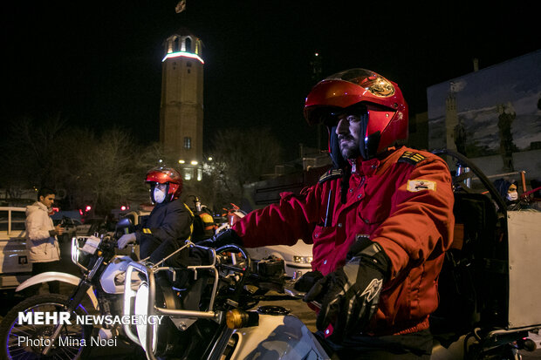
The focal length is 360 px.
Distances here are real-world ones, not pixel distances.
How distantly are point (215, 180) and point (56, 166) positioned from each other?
20.3 metres

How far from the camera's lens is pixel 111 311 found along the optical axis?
13.9ft

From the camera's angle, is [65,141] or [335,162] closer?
[335,162]

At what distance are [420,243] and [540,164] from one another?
25880mm

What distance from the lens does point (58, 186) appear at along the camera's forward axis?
39.6 meters

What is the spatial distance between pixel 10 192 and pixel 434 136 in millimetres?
42722

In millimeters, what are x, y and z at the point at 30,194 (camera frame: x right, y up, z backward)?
(-36462, -2258, -54969)

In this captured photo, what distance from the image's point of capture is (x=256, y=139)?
1993 inches

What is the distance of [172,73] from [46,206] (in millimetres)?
77455

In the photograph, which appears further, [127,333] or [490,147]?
[490,147]

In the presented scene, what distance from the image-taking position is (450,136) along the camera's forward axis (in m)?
29.1

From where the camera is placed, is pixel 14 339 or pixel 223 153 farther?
pixel 223 153

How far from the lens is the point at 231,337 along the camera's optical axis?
2.09m

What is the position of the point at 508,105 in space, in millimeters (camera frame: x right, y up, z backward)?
(15968, 5040, -24250)

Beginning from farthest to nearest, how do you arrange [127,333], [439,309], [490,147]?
1. [490,147]
2. [127,333]
3. [439,309]

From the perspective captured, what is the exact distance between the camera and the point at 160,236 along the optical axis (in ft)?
15.2

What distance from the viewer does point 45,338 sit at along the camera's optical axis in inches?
163

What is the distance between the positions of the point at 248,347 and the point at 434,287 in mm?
1033

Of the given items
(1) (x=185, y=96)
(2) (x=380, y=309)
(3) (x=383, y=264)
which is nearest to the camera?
(3) (x=383, y=264)

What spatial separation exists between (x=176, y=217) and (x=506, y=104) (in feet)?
87.1

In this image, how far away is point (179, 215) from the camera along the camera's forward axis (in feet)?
16.4

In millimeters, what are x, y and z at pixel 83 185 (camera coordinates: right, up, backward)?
(-20830, -583, -40188)

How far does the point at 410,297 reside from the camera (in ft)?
5.43
